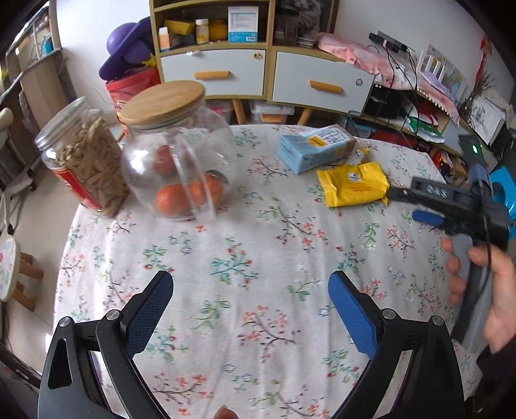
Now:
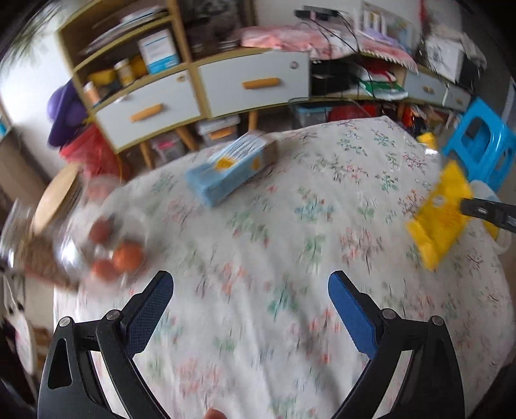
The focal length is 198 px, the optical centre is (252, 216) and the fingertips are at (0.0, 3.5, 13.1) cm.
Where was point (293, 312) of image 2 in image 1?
[355, 275]
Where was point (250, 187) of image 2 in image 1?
[327, 169]
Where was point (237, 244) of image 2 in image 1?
[318, 209]
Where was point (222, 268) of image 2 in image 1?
[303, 226]
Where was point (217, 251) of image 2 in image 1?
[300, 211]
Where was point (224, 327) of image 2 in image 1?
[298, 277]
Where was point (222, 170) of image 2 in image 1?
[315, 146]
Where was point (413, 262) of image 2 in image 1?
[431, 266]
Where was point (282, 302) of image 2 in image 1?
[348, 265]
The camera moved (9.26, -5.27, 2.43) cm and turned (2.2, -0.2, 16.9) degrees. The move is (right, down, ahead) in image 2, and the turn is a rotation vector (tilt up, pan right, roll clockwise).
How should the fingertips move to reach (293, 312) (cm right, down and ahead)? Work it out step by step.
In image 1: (355, 275)
Lens distortion: too large to triangulate
Estimated depth ≈ 16.6 cm
Right of the camera ≈ 3.9 cm
Down from the camera ≈ 8.9 cm
Offset = (right, down, depth) − fingertips = (3.9, 8.9, 16.6) − (0.0, 3.5, 13.1) = (3.9, 5.4, 3.5) cm
Would closing now pinch that exact spot? no
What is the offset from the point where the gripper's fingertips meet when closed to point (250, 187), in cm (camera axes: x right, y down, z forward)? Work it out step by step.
In image 1: (327, 169)
Lens distortion: too large to triangulate
Estimated depth ≈ 25.4 cm
Right of the camera = (x − centre x) × depth / focal length = (250 − 252) × 25.4 / 198 = -0.3 cm
Down from the camera = (y − centre y) × depth / focal length = (187 − 216) × 25.4 / 198 = -3.7 cm
Offset = (right, down, depth) − fingertips = (-0.3, -3.7, 25.4) − (0.0, 3.5, 13.1) = (-0.3, -7.2, 12.3) cm
Would closing now pinch that exact spot? no
